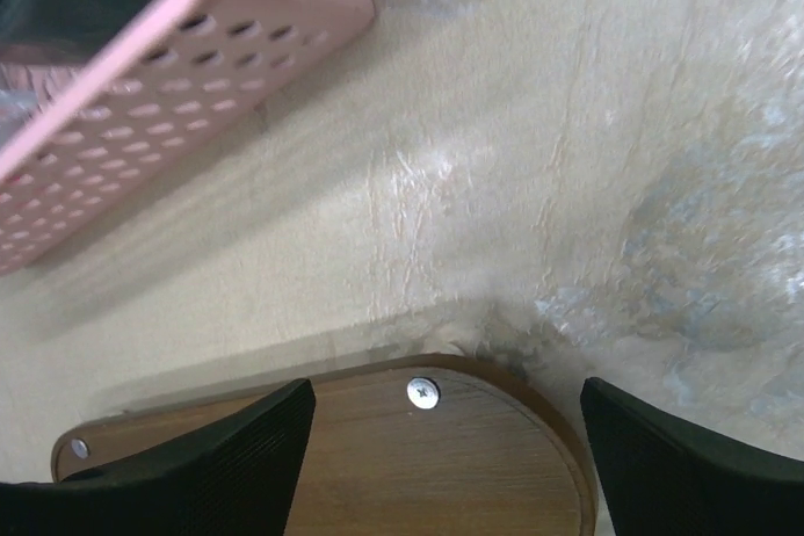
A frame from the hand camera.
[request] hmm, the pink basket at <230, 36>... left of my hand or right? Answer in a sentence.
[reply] I'd say left.
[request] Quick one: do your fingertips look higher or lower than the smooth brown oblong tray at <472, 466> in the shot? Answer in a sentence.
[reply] In the shot, the fingertips appear higher than the smooth brown oblong tray at <472, 466>.
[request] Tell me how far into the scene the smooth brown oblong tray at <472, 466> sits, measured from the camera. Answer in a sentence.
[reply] The camera is 173 millimeters from the smooth brown oblong tray at <472, 466>.
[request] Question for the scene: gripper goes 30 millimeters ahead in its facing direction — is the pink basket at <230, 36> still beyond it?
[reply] yes
